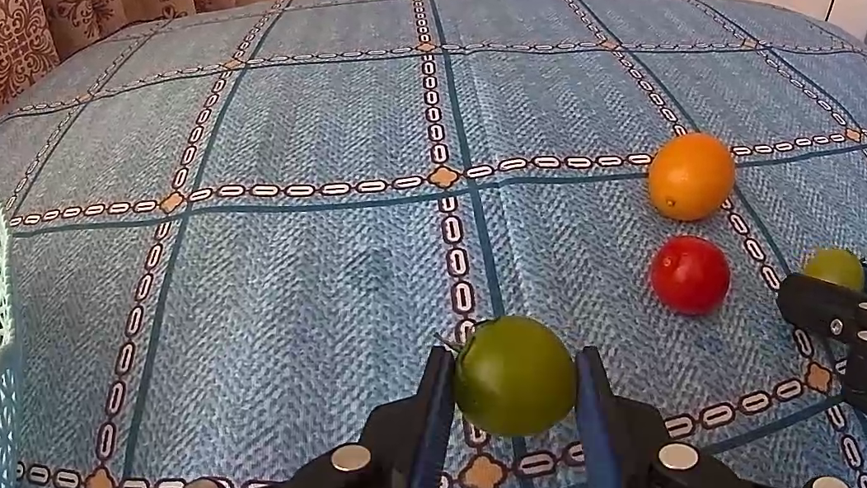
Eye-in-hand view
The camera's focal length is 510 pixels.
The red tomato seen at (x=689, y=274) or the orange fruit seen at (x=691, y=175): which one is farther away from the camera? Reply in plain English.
The orange fruit is more distant.

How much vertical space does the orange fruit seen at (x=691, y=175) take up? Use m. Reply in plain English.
I'd say 0.032 meters.

